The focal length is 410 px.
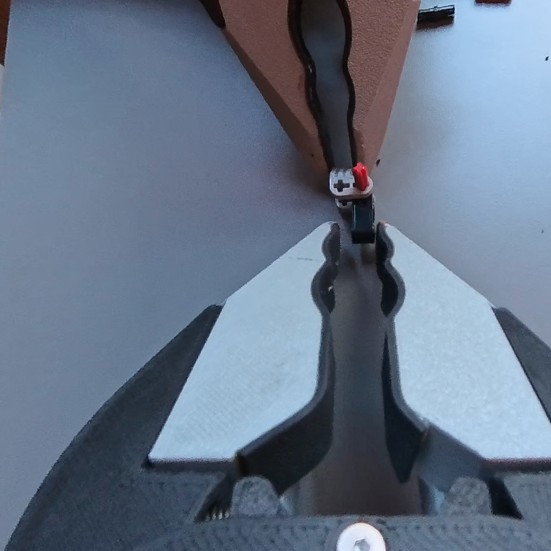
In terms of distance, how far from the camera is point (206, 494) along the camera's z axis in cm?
6.3

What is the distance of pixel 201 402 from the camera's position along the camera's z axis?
3.04 inches

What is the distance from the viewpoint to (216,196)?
189 mm

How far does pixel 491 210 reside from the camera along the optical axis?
0.456ft

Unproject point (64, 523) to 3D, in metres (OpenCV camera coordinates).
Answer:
(-0.027, 0.033, 0.064)

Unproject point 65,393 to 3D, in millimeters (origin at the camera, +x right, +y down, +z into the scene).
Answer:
(-81, 48, 192)

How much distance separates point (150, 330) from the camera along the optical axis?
18.4 centimetres

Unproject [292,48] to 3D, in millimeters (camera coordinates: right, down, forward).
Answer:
(8, -73, 133)

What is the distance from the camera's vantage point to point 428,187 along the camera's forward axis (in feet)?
0.496

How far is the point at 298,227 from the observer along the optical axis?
169 mm

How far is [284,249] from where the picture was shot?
169 mm

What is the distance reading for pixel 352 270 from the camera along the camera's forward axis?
0.156 metres
